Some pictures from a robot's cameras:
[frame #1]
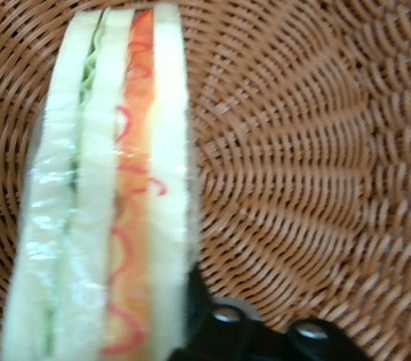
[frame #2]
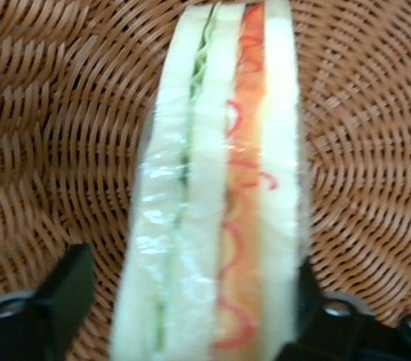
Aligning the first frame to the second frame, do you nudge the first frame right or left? right
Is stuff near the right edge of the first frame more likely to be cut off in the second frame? yes
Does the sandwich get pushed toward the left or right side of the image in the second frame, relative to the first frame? right
